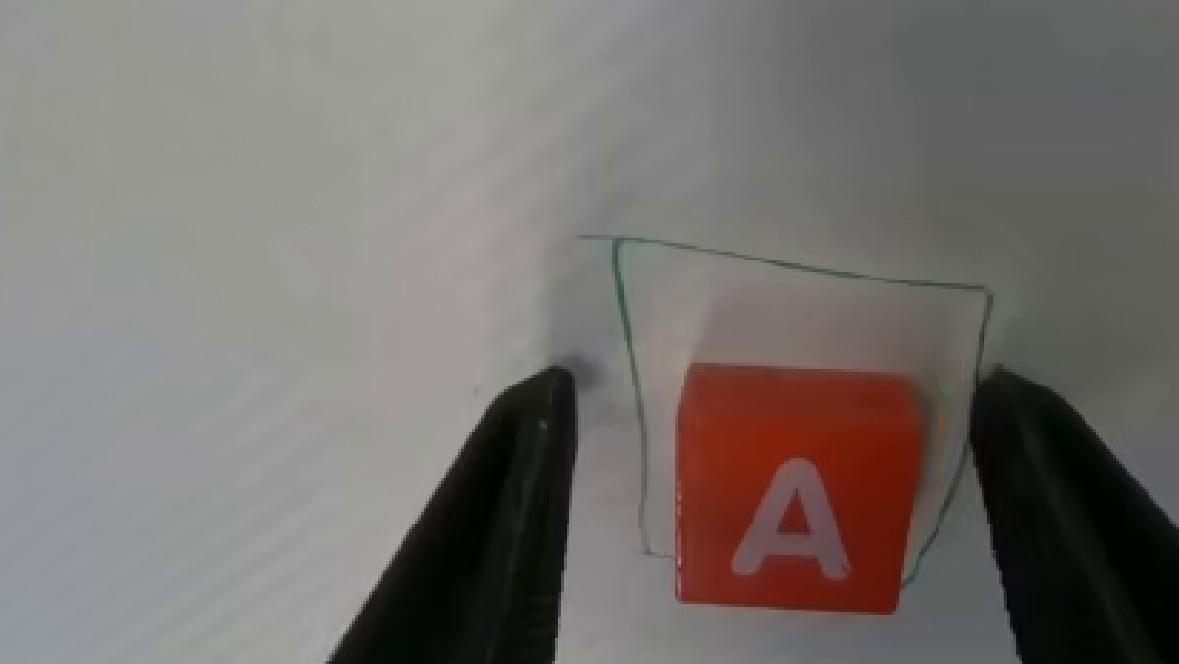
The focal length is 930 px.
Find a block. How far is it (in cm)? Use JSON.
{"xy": [802, 439], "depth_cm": 10.9}
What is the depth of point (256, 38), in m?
0.106
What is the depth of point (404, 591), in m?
0.087
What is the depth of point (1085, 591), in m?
0.087
